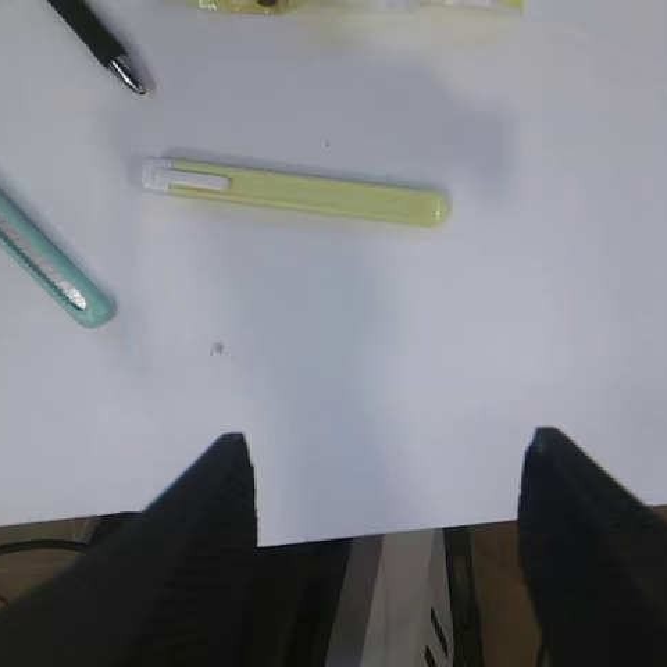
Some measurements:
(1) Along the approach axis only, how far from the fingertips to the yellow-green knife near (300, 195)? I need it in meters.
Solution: about 0.181 m
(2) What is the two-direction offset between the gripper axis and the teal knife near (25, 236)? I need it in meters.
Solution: 0.152 m to the left, 0.023 m down
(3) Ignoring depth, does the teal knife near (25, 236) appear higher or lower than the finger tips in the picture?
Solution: higher
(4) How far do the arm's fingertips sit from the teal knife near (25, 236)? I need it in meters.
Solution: about 0.244 m
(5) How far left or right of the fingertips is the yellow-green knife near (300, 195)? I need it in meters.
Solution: 0.031 m to the left
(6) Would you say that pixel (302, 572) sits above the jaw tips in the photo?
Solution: no
